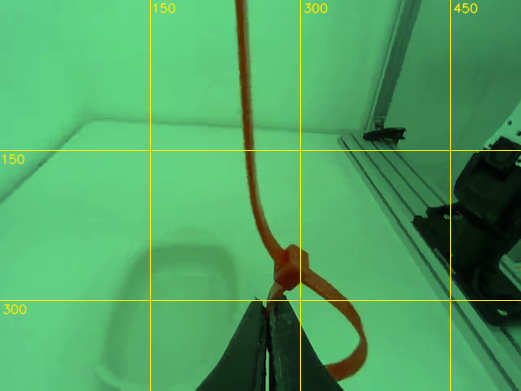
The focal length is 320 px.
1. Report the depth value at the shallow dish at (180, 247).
Around 42.6 cm.
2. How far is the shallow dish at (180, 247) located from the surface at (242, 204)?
Around 18.2 cm.
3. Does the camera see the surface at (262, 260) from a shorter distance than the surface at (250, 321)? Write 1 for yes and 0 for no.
0
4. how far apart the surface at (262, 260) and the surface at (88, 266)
Around 23.8 cm.
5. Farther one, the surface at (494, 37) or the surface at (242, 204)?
The surface at (494, 37).
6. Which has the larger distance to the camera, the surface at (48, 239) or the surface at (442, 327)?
The surface at (48, 239).
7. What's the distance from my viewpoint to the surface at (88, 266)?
Around 42.8 cm.
